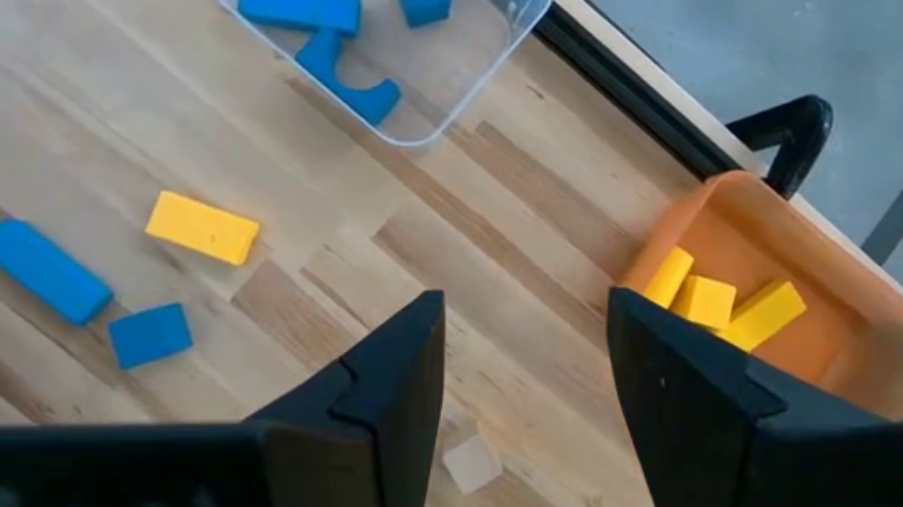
[request] If the yellow block at 191,224 were pushed directly toward the centre of the photo, which way would it move in the image, right or left?
[reply] Right
[request] Which side edge, left or right, would the yellow block at 191,224 leave the frame through if it took the shortest horizontal path out?
[reply] Left
